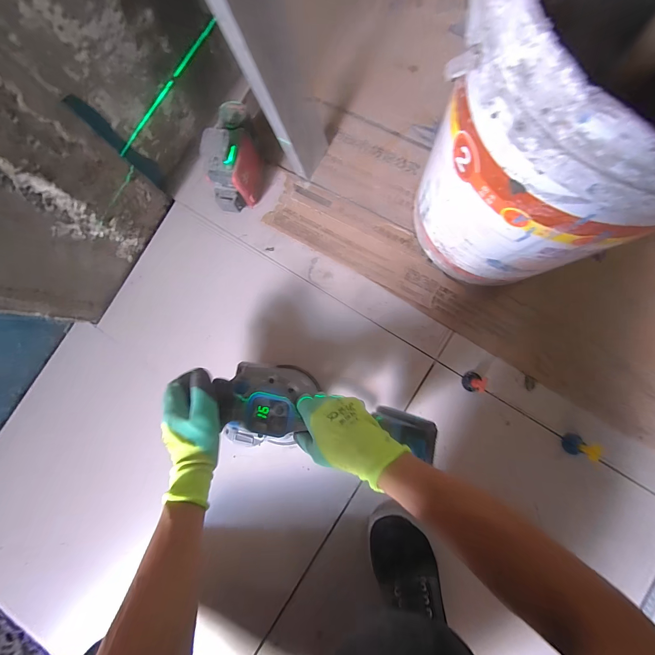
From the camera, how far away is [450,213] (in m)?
0.397

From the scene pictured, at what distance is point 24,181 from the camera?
362mm

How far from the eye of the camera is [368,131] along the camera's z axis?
1.845 feet

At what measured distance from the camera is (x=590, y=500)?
47.9 cm

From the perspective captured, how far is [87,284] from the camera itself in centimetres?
52.3

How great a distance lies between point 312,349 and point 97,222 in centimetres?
39.8

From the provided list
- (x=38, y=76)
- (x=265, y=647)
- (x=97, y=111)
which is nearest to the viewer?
(x=38, y=76)

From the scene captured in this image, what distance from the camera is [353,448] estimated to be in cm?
35.9

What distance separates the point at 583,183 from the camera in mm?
215

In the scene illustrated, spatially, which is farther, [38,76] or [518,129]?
[38,76]

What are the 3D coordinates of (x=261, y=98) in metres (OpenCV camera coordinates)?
(-0.085, -0.293, 0.385)

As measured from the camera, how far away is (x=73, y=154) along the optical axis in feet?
1.288

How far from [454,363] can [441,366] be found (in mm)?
21

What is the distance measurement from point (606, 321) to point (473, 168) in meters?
0.421

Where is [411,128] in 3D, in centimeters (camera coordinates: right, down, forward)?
(15.5, -36.8, 55.5)

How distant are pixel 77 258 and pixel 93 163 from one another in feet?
0.498

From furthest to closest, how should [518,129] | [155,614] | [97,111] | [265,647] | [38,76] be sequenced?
[265,647] > [97,111] > [38,76] > [155,614] > [518,129]

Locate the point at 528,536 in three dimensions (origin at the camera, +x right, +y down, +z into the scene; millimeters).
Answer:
(170, 177, 255)

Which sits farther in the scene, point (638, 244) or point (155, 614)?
point (638, 244)

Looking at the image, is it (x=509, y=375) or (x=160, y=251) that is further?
(x=160, y=251)

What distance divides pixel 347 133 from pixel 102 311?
0.573 m

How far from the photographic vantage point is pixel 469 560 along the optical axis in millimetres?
276

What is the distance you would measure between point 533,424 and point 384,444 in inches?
12.22
